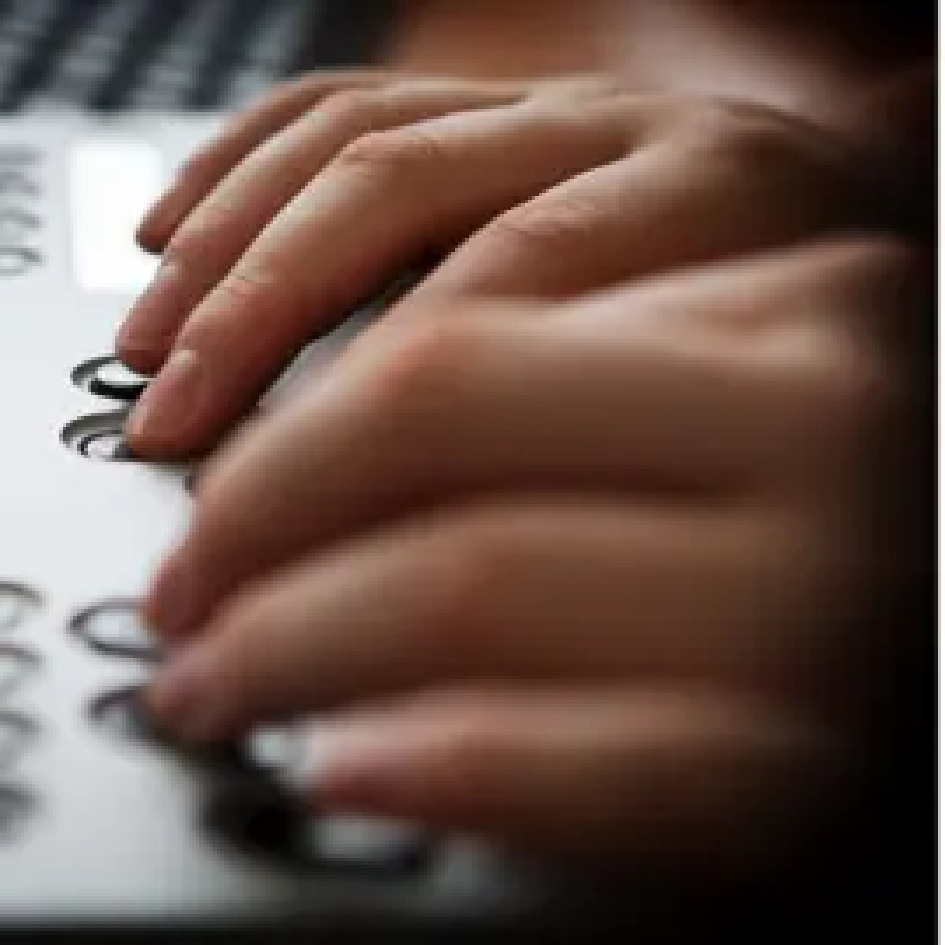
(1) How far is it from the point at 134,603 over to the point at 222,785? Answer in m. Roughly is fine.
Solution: Approximately 0.05 m
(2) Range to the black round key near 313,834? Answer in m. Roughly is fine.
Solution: Approximately 0.51 m
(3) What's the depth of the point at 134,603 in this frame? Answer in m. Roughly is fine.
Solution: Approximately 0.56 m
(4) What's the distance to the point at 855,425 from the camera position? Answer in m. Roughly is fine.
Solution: Approximately 0.52 m
